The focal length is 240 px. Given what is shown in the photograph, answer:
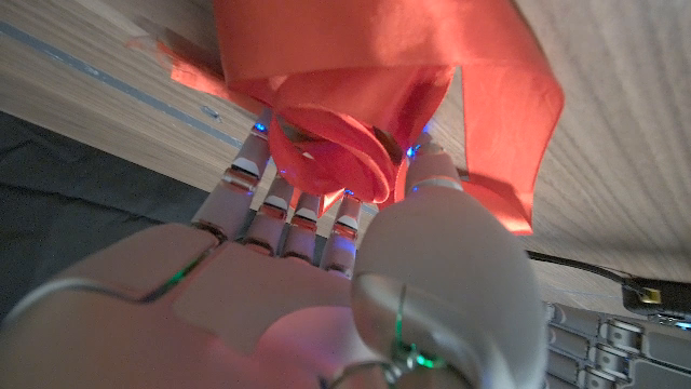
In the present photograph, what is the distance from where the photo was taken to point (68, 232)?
0.397 meters

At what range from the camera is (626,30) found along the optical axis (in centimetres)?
6.8

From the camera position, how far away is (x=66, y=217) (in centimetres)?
39.5

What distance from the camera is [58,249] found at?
15.41 inches

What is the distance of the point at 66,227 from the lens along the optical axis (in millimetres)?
395

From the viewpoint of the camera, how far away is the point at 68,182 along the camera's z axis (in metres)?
0.396

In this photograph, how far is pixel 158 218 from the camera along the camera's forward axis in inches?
18.20
